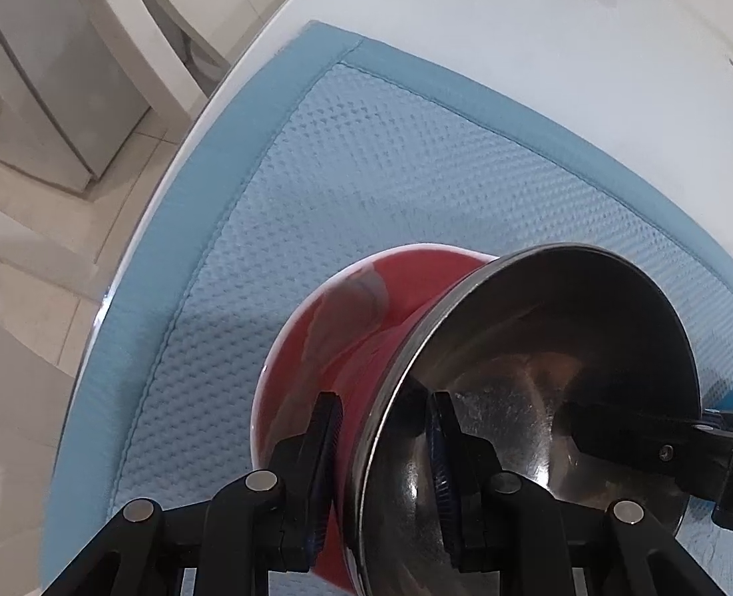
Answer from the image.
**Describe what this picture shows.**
A black gripper holds the rim of a shiny metal bowl with a reddish-pink outside, over a red dish with a white rim on a light blue mat on a white table.

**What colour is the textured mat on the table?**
Light blue

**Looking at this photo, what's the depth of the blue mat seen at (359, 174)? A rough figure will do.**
0.21 meters

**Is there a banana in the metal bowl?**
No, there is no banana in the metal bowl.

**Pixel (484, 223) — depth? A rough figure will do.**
0.22 meters

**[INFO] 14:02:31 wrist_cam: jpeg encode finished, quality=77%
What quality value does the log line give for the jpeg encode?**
77%

